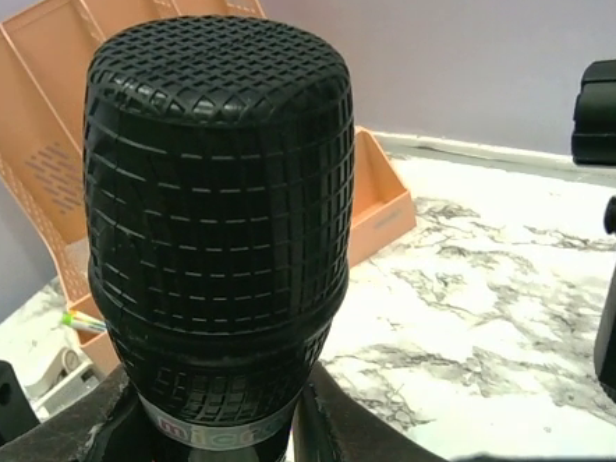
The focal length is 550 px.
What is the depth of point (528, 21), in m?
0.477
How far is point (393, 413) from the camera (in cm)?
38.6
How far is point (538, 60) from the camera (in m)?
0.497
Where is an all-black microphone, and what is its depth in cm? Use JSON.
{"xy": [219, 124], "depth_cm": 6.5}
